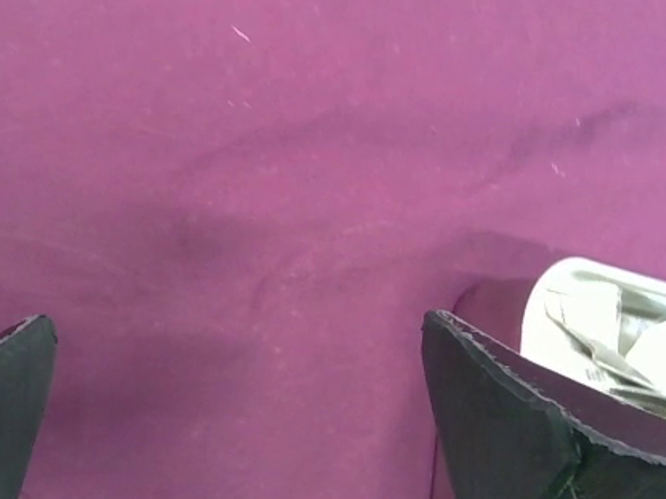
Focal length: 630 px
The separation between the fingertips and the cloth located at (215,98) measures 0.098m.
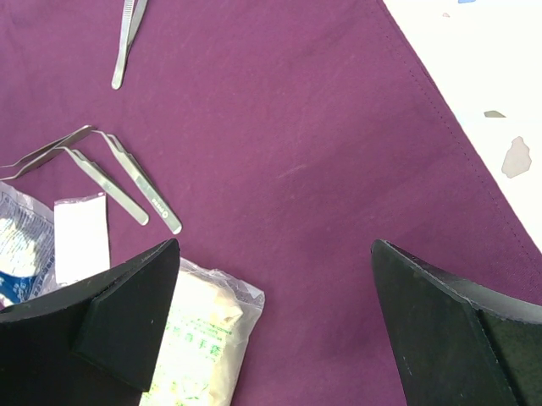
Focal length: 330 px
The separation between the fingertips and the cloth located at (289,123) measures 0.103m.
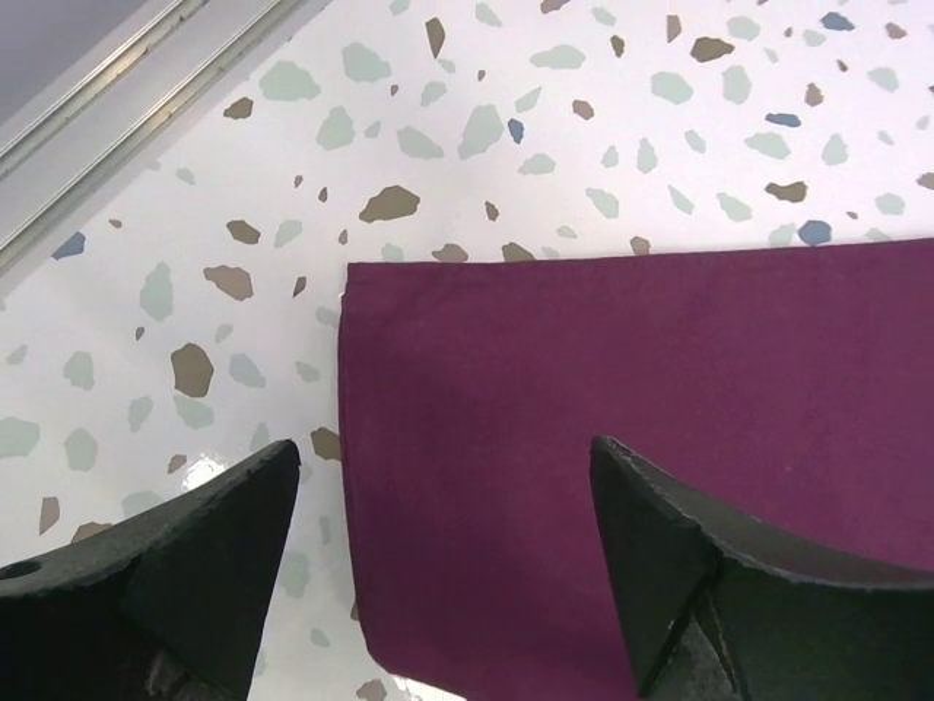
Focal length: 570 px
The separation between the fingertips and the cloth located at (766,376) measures 0.160m.
